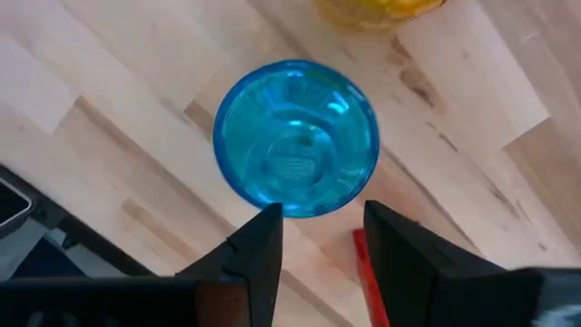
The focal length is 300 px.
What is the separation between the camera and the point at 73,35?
0.604 ft

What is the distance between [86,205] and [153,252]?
0.217ft

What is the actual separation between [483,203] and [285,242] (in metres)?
0.153

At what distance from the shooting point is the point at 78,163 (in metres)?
0.222

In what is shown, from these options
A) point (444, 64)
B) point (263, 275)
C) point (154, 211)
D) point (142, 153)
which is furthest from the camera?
point (154, 211)

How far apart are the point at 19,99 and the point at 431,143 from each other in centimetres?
28.6

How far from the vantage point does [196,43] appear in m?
0.182

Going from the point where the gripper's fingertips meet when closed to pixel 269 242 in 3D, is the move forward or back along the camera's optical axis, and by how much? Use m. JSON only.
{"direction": "back", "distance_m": 0.034}

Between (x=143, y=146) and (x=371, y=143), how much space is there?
0.557 ft

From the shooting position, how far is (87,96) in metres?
0.200

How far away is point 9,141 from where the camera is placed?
0.218 meters

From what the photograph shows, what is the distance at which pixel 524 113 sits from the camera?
0.615ft

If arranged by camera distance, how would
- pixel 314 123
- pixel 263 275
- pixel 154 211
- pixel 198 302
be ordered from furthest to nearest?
pixel 154 211, pixel 314 123, pixel 263 275, pixel 198 302

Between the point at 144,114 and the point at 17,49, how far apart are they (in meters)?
0.086

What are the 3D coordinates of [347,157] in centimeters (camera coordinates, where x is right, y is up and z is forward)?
(2.0, 0.2, 11.9)

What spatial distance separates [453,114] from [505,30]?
5.4 centimetres

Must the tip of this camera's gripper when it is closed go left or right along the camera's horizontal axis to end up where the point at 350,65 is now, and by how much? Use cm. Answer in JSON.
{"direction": "right", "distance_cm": 2.3}

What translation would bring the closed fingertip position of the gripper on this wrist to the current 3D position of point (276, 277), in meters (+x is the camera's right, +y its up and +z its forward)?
(-0.017, -0.016, -0.020)

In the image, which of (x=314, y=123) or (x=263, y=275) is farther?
(x=314, y=123)

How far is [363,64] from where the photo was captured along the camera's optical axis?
18.1cm

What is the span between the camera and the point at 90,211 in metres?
0.240

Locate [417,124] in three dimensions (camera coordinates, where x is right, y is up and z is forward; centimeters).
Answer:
(7.9, 2.6, 19.5)

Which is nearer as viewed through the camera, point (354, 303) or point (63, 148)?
point (63, 148)

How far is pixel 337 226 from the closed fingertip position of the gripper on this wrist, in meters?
0.129

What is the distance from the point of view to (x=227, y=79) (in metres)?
0.190

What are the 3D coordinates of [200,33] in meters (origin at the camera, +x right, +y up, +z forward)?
(-0.059, 0.080, 0.179)

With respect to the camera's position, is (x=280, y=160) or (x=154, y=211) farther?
(x=154, y=211)
